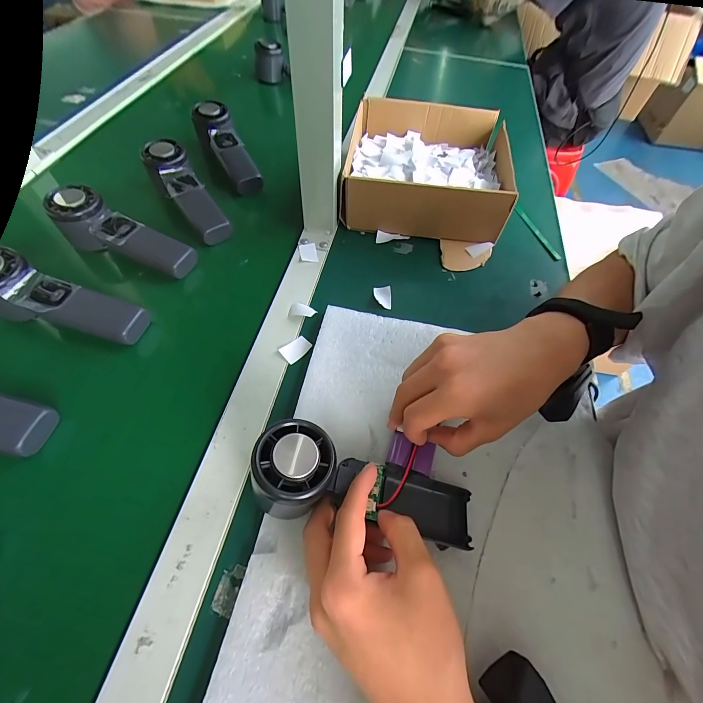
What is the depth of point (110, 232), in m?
0.37
